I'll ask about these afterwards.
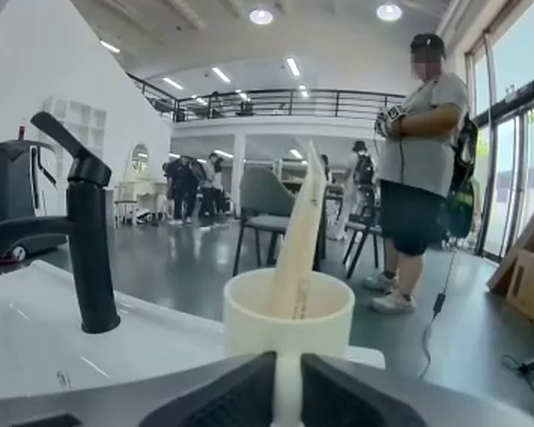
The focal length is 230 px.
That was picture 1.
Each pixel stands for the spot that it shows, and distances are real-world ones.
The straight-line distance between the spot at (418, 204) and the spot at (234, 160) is 6.41 m.
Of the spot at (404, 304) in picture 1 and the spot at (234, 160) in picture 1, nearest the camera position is the spot at (404, 304) in picture 1.
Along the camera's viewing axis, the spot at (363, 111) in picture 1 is 5.87 m out.
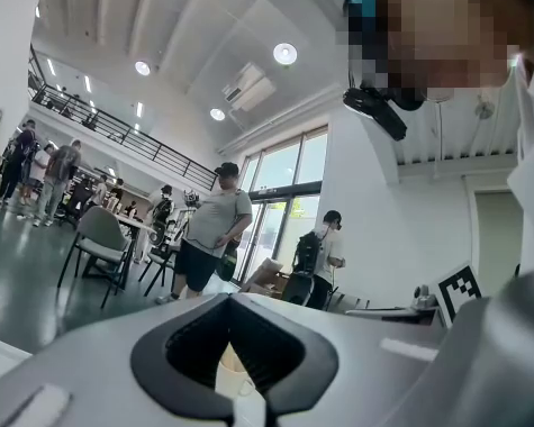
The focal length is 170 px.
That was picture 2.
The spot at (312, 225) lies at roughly 3.63 m from the camera.
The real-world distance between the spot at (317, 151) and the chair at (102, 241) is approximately 4.76 m.
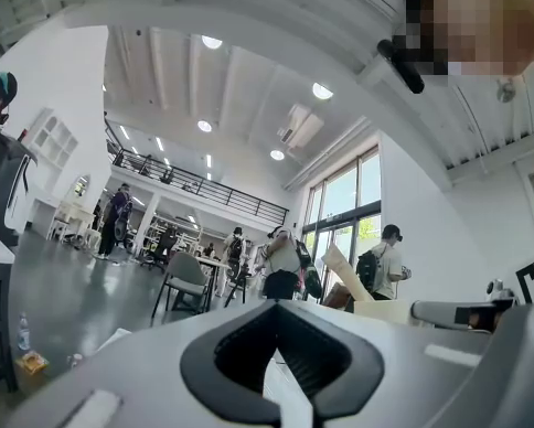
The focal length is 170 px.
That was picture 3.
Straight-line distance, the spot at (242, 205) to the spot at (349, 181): 4.51 m.
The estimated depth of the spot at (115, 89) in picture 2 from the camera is 3.96 m.
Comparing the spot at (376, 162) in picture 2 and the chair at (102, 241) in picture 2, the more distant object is the spot at (376, 162) in picture 2.
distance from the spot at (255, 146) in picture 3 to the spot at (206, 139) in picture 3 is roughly 2.32 m
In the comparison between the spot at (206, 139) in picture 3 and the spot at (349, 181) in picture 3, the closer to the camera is the spot at (349, 181) in picture 3.
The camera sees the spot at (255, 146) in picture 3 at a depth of 7.87 m.
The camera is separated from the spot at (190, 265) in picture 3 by 1.60 m.
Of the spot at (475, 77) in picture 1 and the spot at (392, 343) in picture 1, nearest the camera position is the spot at (392, 343) in picture 1.
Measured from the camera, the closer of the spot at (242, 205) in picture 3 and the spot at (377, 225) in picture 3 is the spot at (377, 225) in picture 3.
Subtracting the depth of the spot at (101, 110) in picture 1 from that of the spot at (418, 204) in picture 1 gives -2.33 m.
